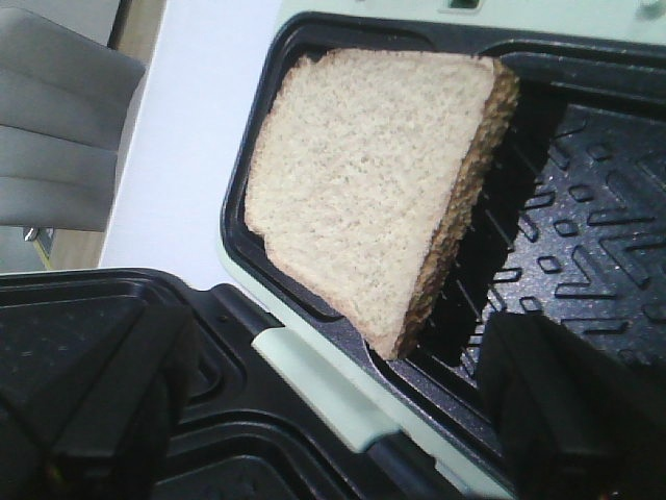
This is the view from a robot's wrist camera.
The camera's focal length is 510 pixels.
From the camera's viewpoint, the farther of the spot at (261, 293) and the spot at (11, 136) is the spot at (11, 136).
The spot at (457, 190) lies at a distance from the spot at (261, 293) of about 131 mm.
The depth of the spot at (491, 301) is 177 mm.
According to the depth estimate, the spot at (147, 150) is 529 mm from the camera.
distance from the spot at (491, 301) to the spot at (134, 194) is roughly 448 mm
